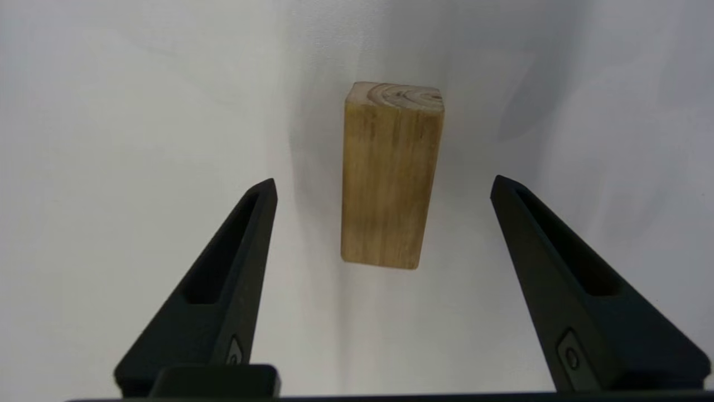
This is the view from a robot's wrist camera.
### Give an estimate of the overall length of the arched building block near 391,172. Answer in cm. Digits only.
6.2

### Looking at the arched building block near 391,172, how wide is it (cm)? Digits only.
2.8

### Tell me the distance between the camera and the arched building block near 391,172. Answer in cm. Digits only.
11.0

